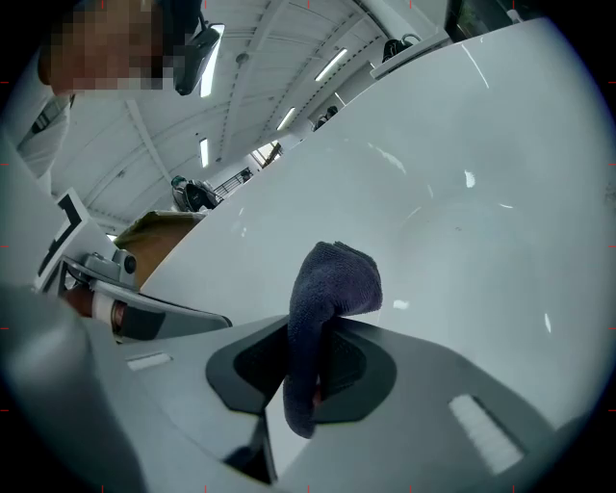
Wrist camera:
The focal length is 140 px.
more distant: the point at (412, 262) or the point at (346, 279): the point at (412, 262)
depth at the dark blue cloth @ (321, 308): 76 mm
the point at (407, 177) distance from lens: 470 mm
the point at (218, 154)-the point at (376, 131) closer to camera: the point at (376, 131)
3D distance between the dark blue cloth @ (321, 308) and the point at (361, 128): 695 mm
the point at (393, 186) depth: 491 mm
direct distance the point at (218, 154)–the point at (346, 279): 5207 mm
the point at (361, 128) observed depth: 493 mm
